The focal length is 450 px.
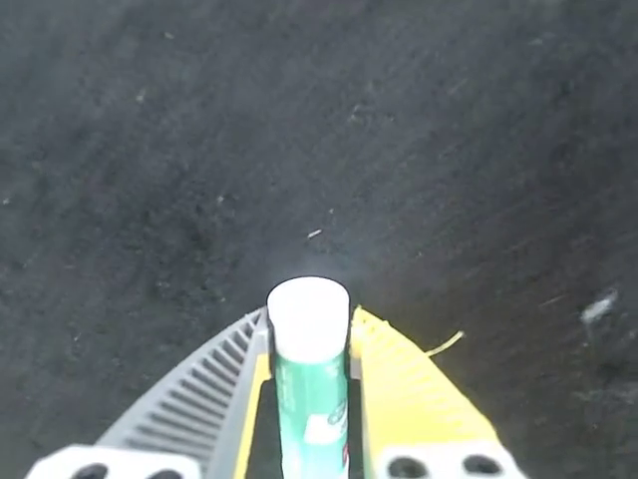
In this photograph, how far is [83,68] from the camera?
10.3 centimetres

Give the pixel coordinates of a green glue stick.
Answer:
(309,398)

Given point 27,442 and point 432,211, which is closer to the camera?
point 432,211

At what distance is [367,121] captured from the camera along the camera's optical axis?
0.106m

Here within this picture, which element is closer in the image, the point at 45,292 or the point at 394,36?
the point at 394,36

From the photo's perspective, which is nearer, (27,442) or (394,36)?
(394,36)

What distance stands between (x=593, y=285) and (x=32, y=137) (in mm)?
153

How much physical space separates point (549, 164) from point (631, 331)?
0.063 metres

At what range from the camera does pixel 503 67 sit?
0.100 m

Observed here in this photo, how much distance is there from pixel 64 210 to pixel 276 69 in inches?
2.66

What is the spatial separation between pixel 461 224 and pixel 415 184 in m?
0.017

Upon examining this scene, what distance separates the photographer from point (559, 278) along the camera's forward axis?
12.6 centimetres

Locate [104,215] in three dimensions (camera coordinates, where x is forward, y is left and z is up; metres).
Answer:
(0.121, 0.054, 0.005)

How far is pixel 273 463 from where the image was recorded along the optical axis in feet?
0.551

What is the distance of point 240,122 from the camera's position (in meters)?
0.108

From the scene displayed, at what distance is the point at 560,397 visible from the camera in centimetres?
14.7

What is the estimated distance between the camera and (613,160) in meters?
0.108

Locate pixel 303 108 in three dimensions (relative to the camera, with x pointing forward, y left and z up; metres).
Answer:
(0.106, 0.001, 0.029)
